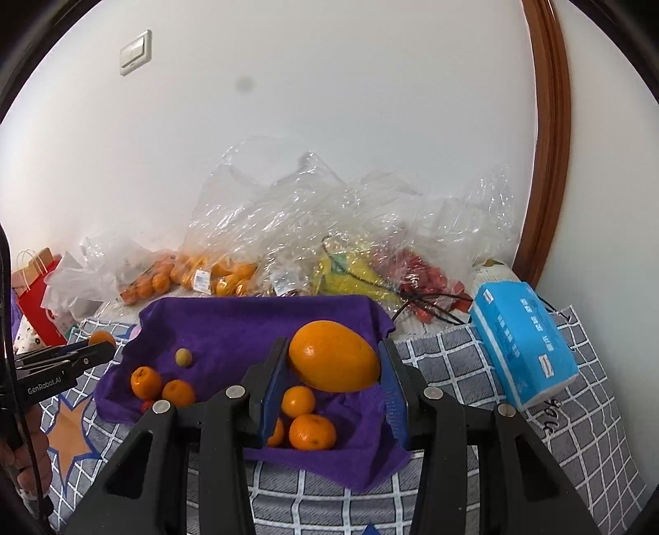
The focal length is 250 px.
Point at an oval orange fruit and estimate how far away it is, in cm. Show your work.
Pixel: (330, 357)
Opposite edges: (289, 356), (377, 356)
Apparent size = 377 - 289 = 88 px
Actual size ≈ 3.8 cm
Distance from the camera = focal length * actual size / apparent size = 250 * 3.8 / 88 = 10.8 cm
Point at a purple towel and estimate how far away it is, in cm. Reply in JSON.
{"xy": [230, 335], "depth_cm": 32.7}
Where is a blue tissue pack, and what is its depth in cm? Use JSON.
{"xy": [534, 363], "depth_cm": 18.4}
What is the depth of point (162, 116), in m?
0.314
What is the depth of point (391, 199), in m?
0.269
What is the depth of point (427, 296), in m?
0.335
